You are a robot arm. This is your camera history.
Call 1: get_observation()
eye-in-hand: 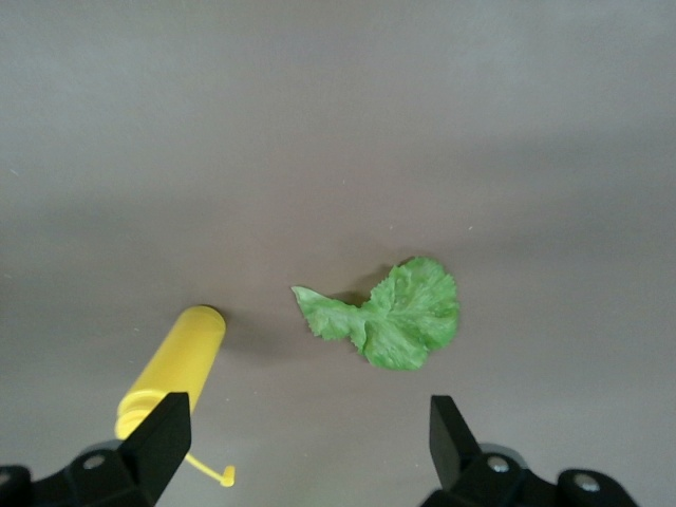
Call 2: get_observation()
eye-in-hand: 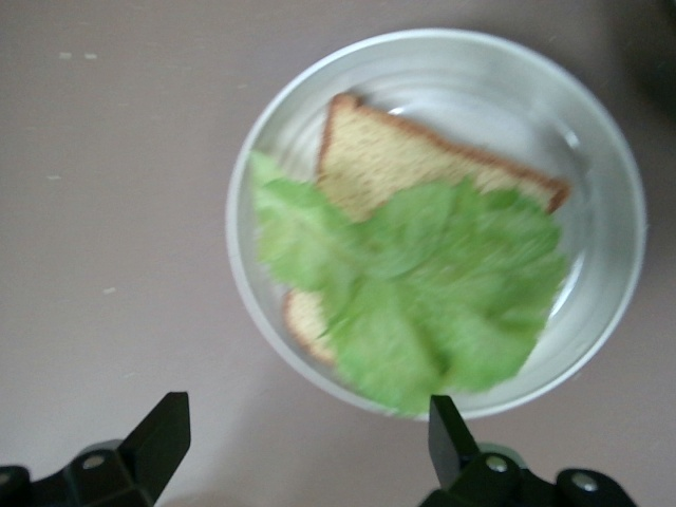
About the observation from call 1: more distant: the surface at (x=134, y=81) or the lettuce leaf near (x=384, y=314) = The lettuce leaf near (x=384, y=314).
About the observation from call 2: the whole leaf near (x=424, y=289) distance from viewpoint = 20.3 centimeters.
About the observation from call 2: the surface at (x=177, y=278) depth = 29.3 centimeters.
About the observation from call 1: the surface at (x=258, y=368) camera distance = 43.8 centimeters.
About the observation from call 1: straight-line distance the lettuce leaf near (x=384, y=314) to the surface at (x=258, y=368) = 15.1 centimeters.
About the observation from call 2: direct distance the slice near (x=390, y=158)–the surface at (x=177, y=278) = 18.1 centimeters.
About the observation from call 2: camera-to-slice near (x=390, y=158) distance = 19.8 centimeters.
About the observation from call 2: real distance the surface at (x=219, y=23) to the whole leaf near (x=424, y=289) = 18.1 centimeters.
